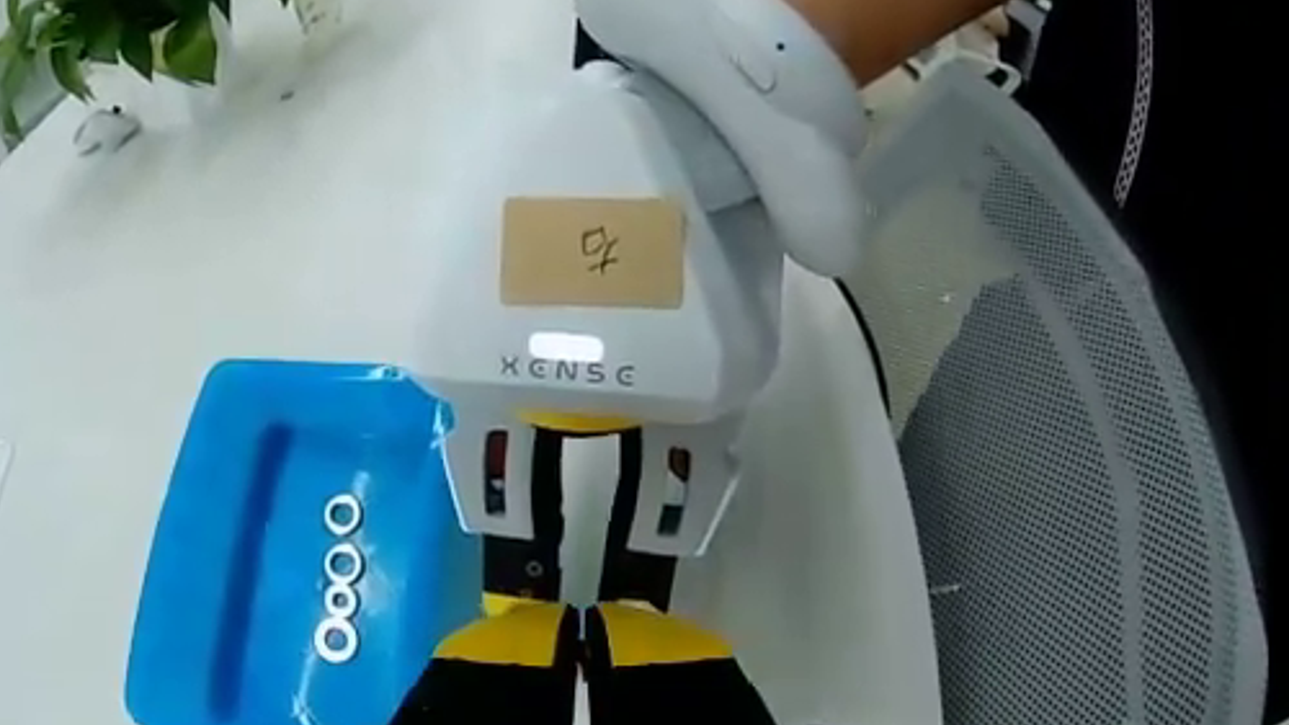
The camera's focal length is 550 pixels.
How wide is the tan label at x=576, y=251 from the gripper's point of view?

1.5 cm

